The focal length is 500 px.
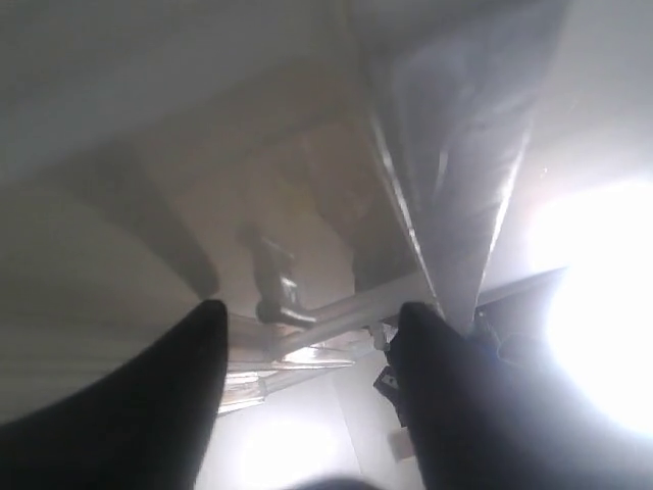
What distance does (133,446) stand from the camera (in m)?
0.062

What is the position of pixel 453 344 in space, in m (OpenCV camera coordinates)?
(0.024, 0.023, 0.095)

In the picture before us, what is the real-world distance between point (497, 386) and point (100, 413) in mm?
58

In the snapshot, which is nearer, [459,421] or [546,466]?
[546,466]

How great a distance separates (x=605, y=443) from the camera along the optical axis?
0.201 ft

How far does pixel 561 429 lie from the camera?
6.6 cm

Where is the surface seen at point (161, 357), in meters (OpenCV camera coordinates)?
(-0.028, 0.023, 0.086)

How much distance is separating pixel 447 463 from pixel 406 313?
0.112ft

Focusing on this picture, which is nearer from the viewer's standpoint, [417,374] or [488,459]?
[488,459]

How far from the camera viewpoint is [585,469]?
0.176 feet

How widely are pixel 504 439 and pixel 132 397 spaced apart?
51mm

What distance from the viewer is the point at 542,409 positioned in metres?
0.072

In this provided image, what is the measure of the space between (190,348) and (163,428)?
0.058 feet

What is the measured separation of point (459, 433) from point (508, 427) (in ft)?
0.056

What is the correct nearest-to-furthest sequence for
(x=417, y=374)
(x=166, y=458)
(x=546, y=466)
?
1. (x=546, y=466)
2. (x=166, y=458)
3. (x=417, y=374)

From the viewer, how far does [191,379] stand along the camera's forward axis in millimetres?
89

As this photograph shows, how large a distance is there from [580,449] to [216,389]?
74 millimetres

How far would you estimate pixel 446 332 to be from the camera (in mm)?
101

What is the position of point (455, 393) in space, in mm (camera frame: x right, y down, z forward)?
(22, 28, 84)

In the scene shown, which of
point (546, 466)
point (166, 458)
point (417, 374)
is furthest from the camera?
point (417, 374)

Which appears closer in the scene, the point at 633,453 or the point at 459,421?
the point at 633,453

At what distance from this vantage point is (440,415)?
0.092m

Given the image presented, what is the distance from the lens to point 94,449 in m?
0.057
